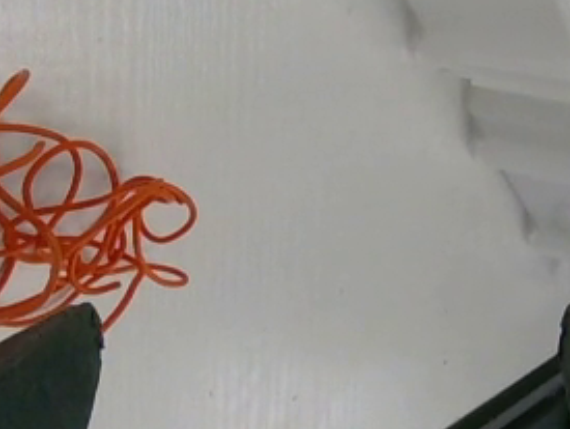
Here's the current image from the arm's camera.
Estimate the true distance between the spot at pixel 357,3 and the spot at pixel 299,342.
approximately 126 millimetres
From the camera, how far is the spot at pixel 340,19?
approximately 280 millimetres
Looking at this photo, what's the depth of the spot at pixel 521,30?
approximately 263 millimetres
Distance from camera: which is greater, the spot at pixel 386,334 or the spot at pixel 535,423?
the spot at pixel 535,423
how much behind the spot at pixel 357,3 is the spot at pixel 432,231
approximately 72 millimetres
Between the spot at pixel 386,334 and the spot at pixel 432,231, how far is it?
approximately 50 millimetres
